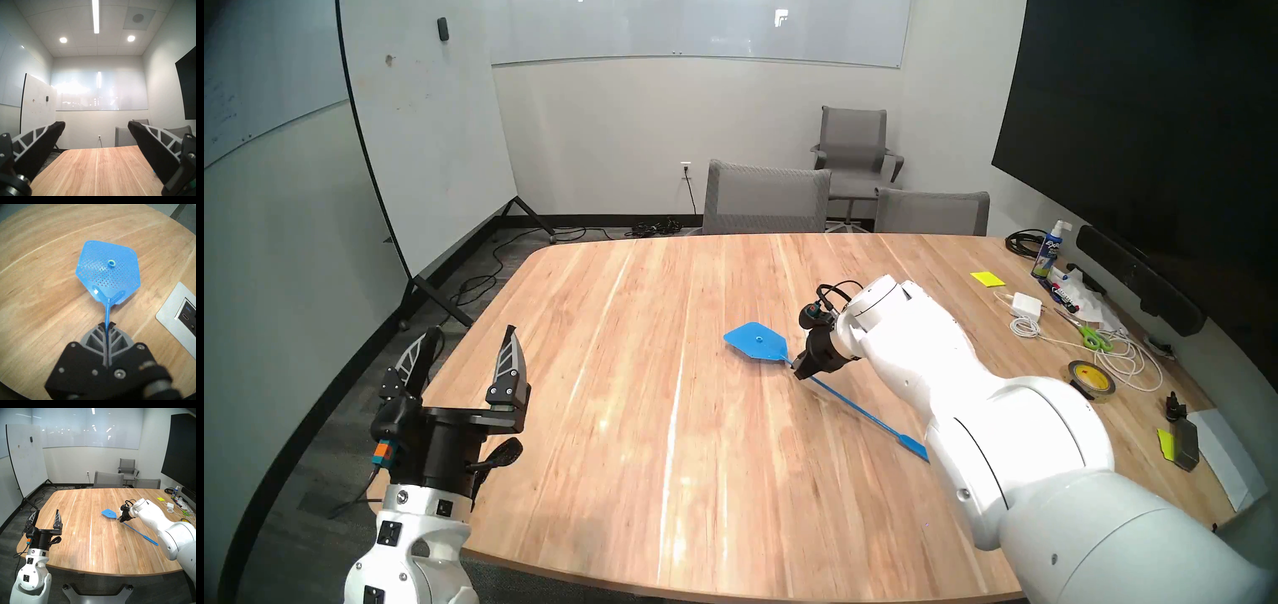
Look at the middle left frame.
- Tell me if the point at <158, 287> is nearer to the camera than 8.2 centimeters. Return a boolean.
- false
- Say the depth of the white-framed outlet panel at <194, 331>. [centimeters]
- approx. 14.1 centimeters
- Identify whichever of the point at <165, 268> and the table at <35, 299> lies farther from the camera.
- the point at <165, 268>
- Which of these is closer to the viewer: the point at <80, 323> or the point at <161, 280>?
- the point at <80, 323>
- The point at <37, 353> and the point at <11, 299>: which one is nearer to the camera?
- the point at <37, 353>
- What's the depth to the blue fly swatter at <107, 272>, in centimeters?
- approx. 14.7 centimeters
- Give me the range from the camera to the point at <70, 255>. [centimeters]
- approx. 19.4 centimeters
